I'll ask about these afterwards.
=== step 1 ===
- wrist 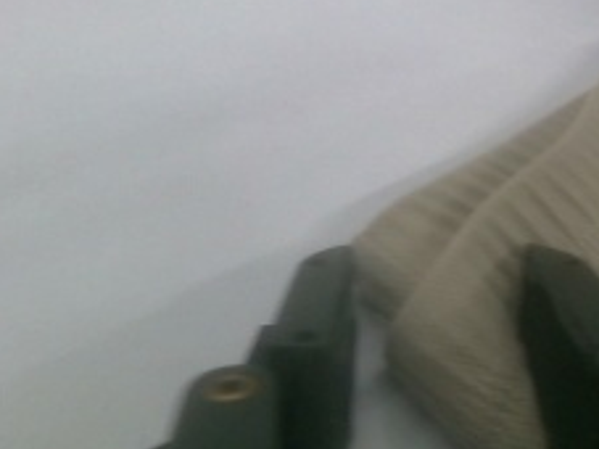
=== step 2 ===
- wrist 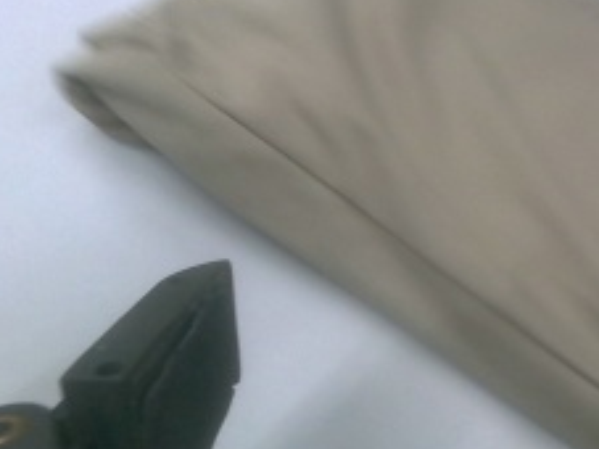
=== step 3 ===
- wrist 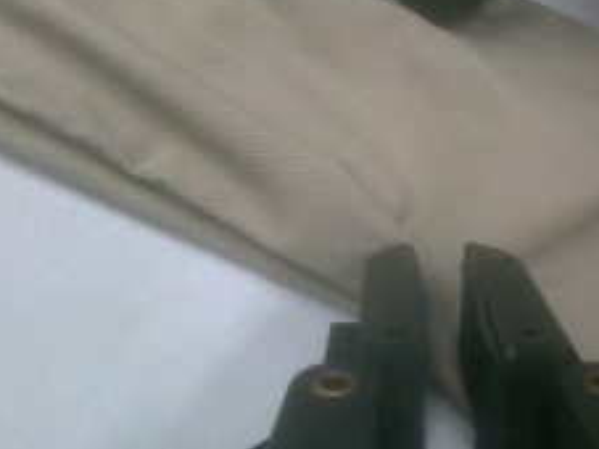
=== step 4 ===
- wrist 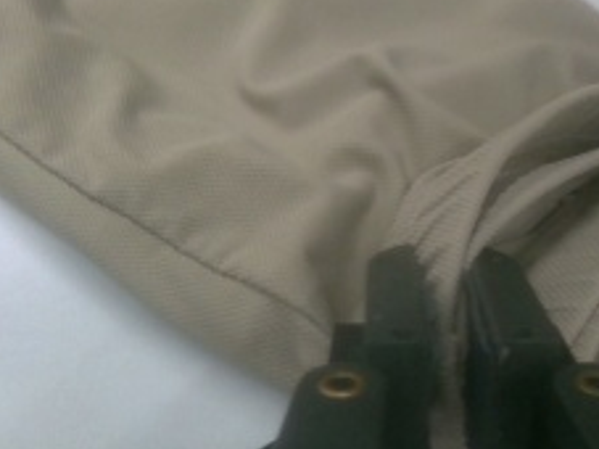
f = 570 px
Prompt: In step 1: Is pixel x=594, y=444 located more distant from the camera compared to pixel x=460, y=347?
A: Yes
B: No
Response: B

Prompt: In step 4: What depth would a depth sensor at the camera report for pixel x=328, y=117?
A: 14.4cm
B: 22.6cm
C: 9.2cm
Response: A

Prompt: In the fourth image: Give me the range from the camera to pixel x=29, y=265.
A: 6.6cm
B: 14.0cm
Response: B

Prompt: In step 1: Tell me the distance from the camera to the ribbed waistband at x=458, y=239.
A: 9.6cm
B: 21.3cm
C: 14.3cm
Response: A

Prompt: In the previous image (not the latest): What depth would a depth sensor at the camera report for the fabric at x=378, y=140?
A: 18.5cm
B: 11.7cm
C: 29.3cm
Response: B

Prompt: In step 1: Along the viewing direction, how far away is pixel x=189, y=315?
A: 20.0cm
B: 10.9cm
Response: B

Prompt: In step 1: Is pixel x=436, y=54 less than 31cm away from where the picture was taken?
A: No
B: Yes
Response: B

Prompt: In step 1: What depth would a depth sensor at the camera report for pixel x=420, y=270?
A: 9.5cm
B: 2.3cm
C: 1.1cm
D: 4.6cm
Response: A

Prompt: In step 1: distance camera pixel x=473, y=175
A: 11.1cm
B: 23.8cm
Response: A

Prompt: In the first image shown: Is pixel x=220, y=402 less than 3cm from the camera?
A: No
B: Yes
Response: A

